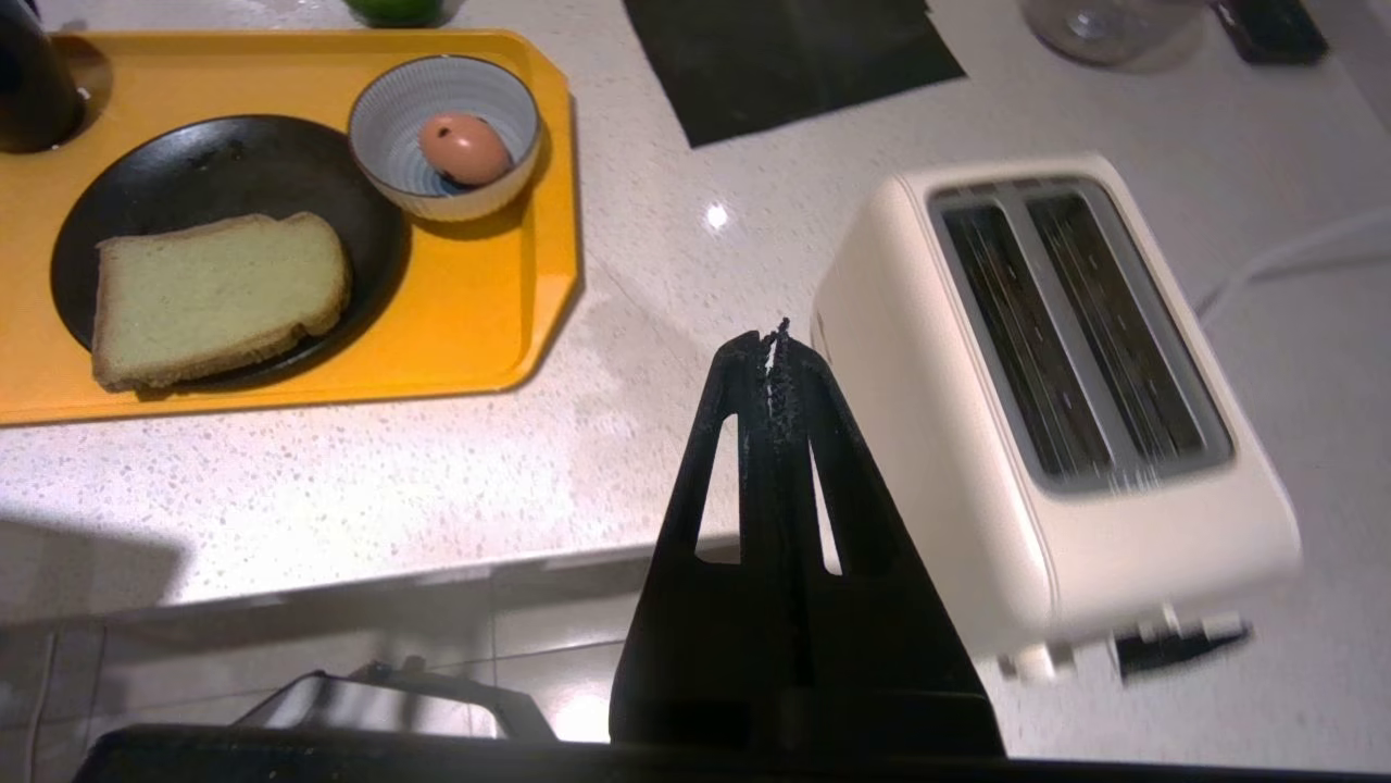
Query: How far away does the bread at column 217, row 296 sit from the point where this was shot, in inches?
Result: about 16.1 inches
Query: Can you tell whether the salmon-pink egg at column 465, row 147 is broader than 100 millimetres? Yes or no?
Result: no
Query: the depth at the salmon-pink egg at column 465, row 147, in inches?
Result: about 17.3 inches
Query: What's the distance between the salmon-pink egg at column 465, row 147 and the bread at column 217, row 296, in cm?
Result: about 17.0 centimetres
